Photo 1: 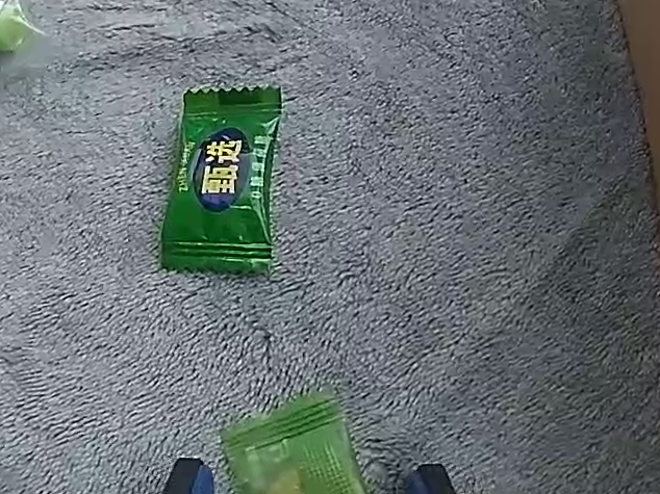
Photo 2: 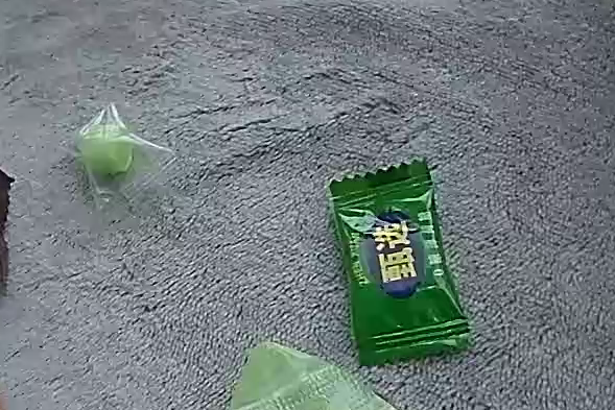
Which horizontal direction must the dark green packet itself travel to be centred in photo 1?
right
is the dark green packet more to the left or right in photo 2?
right
